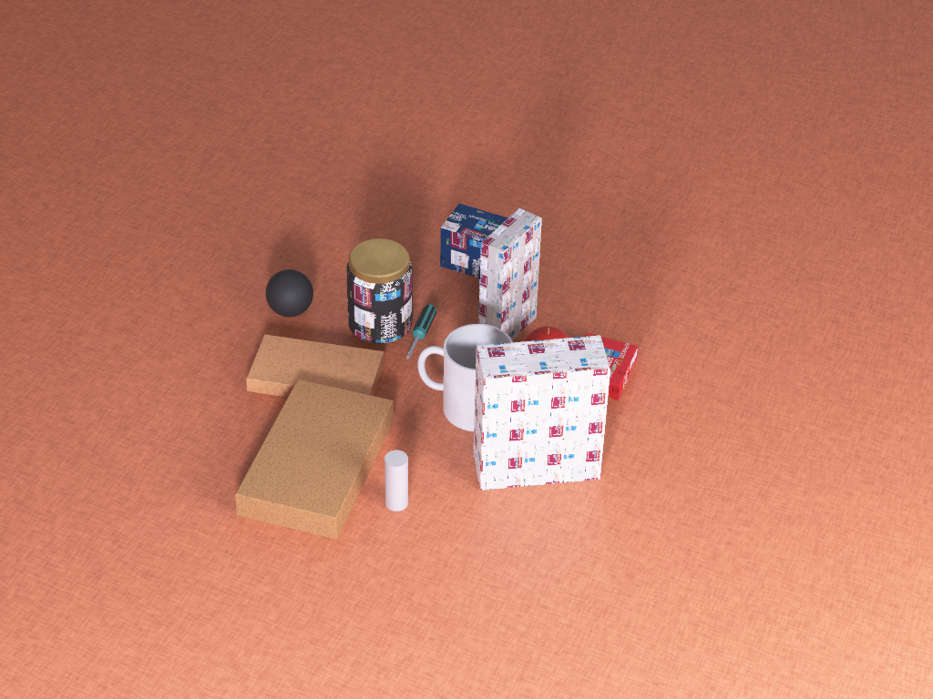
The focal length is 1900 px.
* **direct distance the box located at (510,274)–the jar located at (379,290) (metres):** 0.18
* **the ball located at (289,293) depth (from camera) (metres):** 2.62
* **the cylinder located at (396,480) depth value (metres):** 2.36
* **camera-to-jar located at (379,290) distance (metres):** 2.56
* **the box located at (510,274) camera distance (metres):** 2.54
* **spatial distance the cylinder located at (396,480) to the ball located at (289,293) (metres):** 0.39
